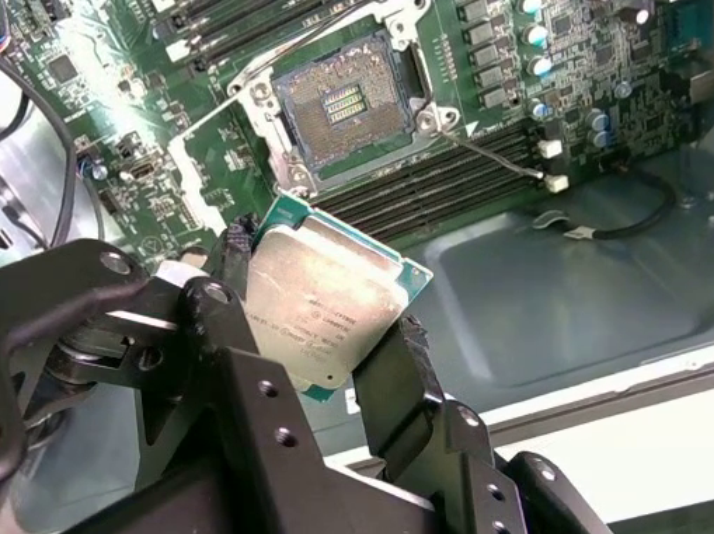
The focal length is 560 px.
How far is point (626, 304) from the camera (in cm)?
22.8
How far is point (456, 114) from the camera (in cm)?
28.0
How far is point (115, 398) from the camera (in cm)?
33.8
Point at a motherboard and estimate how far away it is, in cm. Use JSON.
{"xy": [392, 111], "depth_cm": 28.0}
